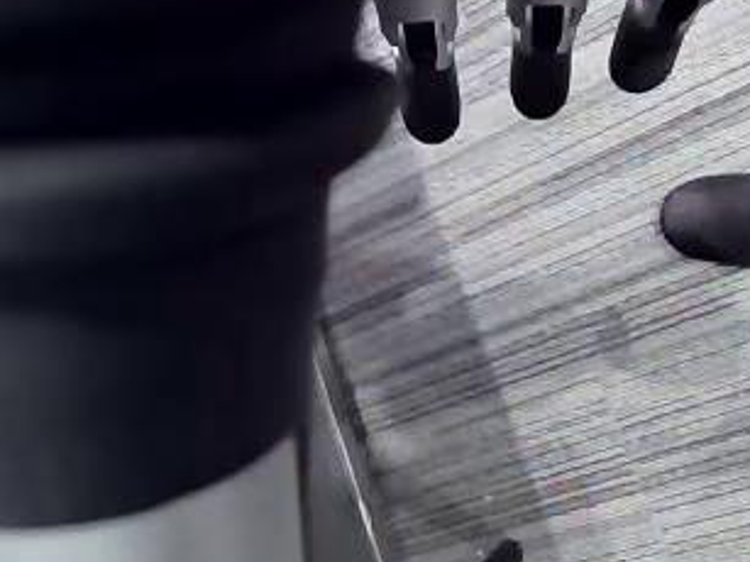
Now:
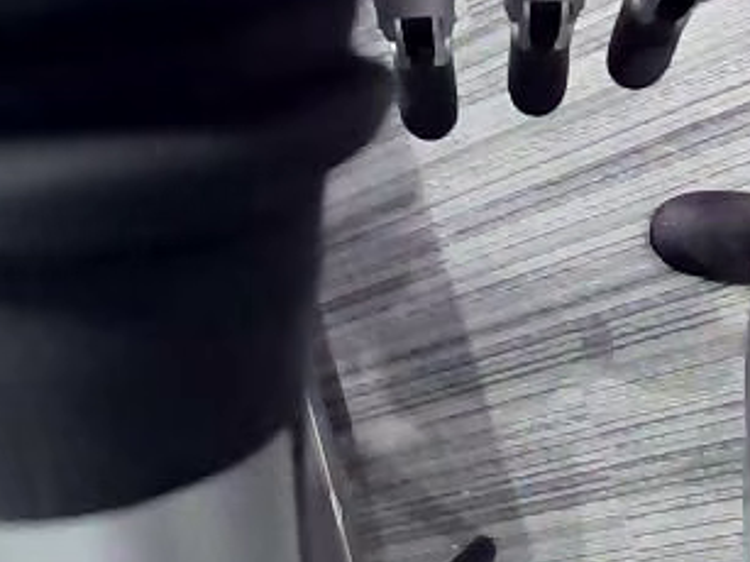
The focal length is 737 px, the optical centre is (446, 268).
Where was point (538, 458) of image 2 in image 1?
[560, 456]
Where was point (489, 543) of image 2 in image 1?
[515, 547]
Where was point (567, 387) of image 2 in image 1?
[585, 382]
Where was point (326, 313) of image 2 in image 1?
[337, 324]
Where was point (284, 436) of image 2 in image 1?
on the gripper
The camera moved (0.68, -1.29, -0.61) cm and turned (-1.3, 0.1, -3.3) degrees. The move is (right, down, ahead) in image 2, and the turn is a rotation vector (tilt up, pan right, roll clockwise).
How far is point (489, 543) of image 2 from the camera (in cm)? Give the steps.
In image 1: (515, 547)
Lens distortion: small
Without the rotation = (515, 547) rotated by (1.3, -0.1, 3.3) degrees = (498, 531)
Disparity in y = 531 - 543 = -12 px
Pixels from centre = 531 - 268 = 263 px
Depth = (focal length × move down - pixels from centre × move ahead) / disparity = (737 × (-1.29) - 263 × (-0.61)) / (-12) = (-950.73 - (-160.43)) / (-12) = -790.3 / (-12) = 65.9 cm
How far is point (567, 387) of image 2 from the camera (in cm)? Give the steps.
In image 1: (585, 382)
Lens distortion: small
Without the rotation = (585, 382) rotated by (1.3, -0.1, 3.3) degrees = (577, 373)
Disparity in y = 373 - 387 = -14 px
Pixels from centre = 373 - 268 = 105 px
Depth = (focal length × move down - pixels from centre × move ahead) / disparity = (737 × (-1.29) - 105 × (-0.61)) / (-14) = (-950.73 - (-64.05)) / (-14) = -886.68 / (-14) = 63.3 cm
